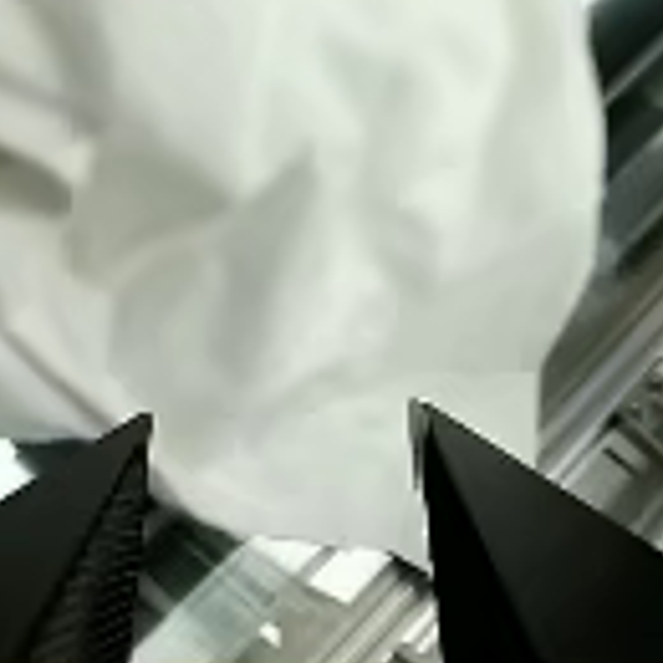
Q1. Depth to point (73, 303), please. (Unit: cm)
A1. 34.6 cm

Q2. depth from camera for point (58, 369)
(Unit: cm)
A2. 33.6 cm

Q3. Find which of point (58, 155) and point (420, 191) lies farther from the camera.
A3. Point (420, 191)

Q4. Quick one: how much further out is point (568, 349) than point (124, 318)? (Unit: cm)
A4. 20.9 cm

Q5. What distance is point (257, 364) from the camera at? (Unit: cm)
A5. 39.9 cm

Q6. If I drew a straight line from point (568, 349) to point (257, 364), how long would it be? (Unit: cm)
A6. 21.8 cm

